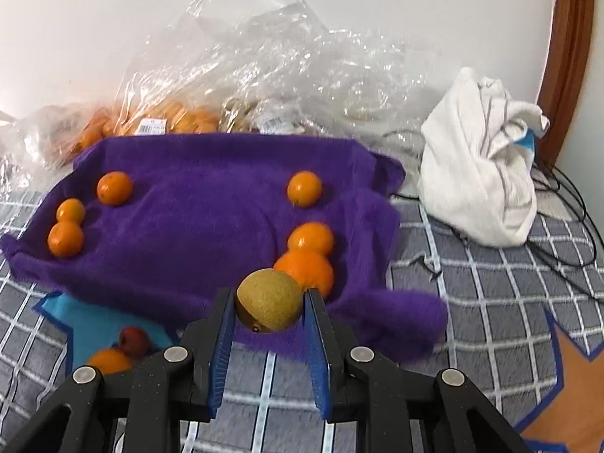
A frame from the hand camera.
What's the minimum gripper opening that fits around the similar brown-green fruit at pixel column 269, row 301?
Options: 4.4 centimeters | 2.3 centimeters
2.3 centimeters
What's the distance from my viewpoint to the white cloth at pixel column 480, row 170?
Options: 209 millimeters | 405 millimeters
209 millimeters
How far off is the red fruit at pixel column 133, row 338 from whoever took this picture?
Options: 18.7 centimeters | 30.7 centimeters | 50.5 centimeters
18.7 centimeters
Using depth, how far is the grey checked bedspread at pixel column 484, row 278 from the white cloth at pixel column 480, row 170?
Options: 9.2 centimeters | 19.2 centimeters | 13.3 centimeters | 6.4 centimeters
9.2 centimeters
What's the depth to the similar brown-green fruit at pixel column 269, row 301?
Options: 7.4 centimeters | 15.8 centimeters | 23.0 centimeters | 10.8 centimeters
10.8 centimeters
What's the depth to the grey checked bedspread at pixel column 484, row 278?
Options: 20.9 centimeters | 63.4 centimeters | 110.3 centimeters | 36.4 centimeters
20.9 centimeters
